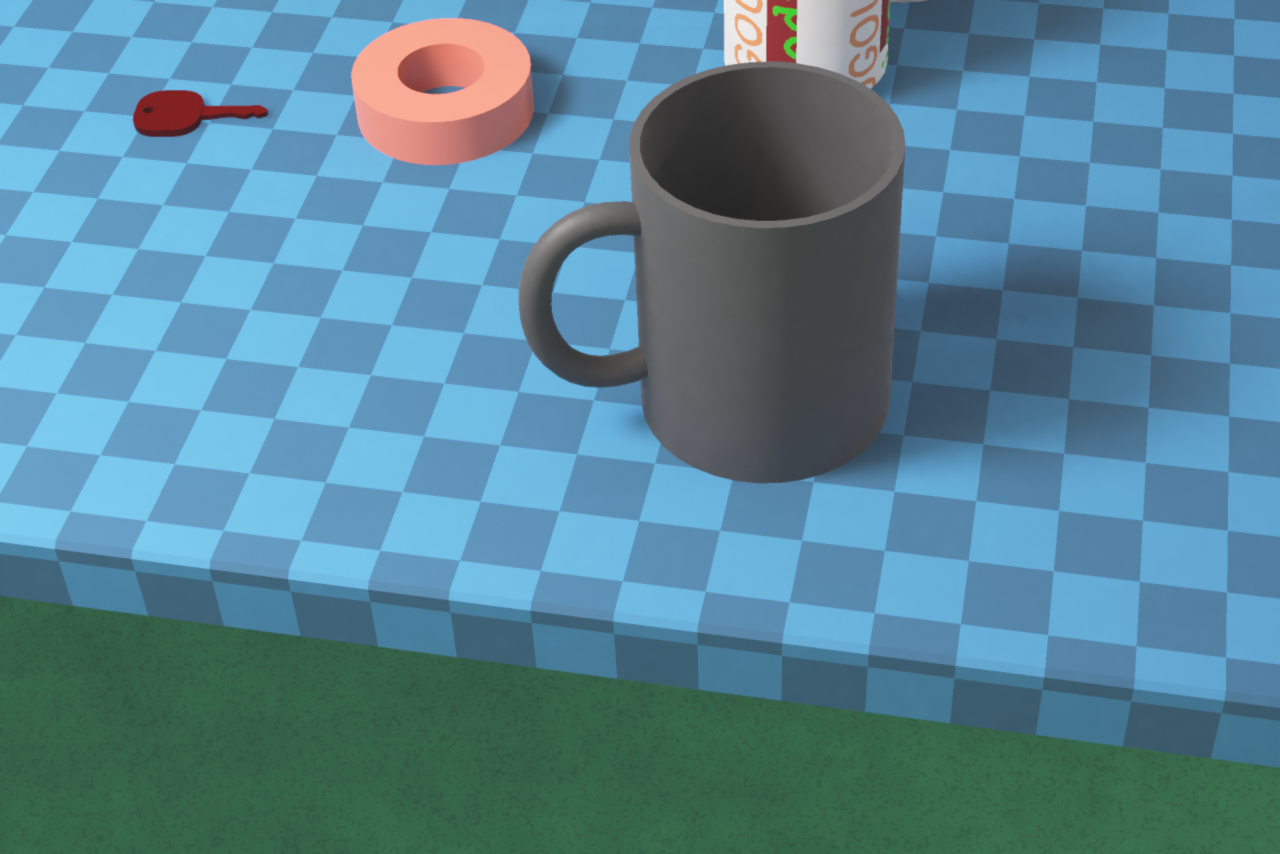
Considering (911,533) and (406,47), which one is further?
(406,47)

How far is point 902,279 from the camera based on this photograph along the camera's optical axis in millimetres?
736

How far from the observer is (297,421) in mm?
697

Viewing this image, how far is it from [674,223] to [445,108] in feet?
0.643

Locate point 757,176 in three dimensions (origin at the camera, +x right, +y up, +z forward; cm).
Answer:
(3.7, 7.8, 68.3)

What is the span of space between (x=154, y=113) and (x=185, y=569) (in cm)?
22.7

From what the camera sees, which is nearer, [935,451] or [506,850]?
[935,451]

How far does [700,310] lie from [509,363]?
104 millimetres

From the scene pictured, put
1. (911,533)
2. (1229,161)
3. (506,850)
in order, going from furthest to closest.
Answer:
1. (506,850)
2. (1229,161)
3. (911,533)

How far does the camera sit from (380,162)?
2.600 feet

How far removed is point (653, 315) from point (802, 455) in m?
0.063

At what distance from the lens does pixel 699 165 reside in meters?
0.673

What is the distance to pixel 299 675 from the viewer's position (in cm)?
142.2

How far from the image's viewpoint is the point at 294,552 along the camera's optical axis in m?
0.656

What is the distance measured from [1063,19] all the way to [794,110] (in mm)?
221

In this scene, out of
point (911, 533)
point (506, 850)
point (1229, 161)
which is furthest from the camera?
point (506, 850)

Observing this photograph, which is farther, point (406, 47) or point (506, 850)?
point (506, 850)

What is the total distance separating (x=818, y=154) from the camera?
2.203 ft

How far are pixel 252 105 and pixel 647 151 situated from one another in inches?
8.99

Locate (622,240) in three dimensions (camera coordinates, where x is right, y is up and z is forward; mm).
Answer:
(-6, 64, 756)

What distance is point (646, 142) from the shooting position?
642 millimetres

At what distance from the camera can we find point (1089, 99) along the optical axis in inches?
31.68

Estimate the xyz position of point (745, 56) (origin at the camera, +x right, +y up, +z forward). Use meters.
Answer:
(0.038, 0.134, 0.795)
